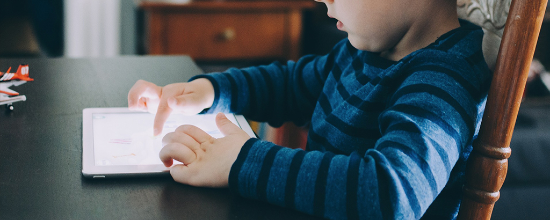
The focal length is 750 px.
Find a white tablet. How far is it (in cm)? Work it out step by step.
Position in the image: (135, 140)
Edge pixels: (82, 149), (247, 123)
Span in the image = √((247 − 82)² + (149 − 123)²) = 167 px
Real span ≈ 21.3 cm
Depth = focal length × real span / span in the image = 750 × 21.3 / 167 = 95.7 cm
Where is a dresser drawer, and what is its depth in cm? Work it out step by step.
Position in the image: (226, 35)
Edge pixels: (164, 35), (287, 36)
Span in the image = √((287 − 164)² + (36 − 35)²) = 123 px
Real span ≈ 47.1 cm
Depth = focal length × real span / span in the image = 750 × 47.1 / 123 = 287.2 cm
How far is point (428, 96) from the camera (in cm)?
84.5
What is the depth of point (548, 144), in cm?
188.3
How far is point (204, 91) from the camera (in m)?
1.12
